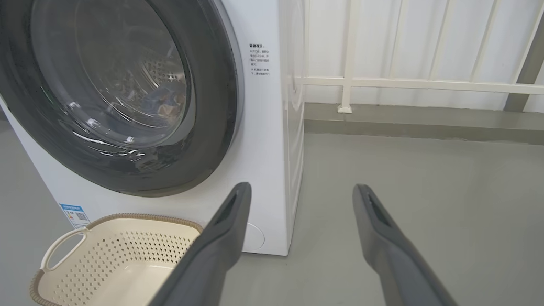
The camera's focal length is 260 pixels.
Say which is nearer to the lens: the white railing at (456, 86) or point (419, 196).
point (419, 196)
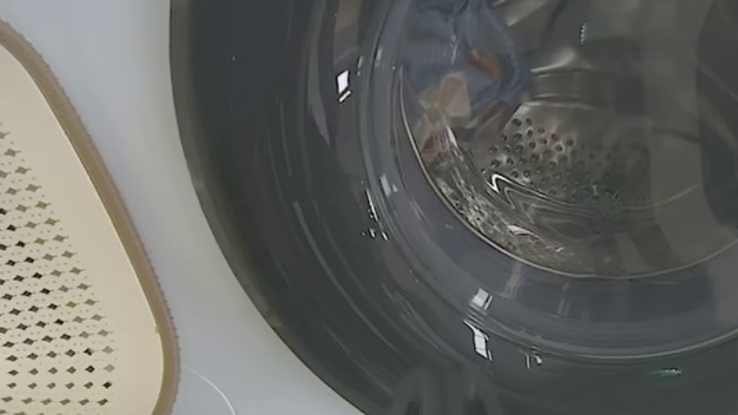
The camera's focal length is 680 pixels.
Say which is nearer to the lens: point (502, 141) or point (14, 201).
point (502, 141)
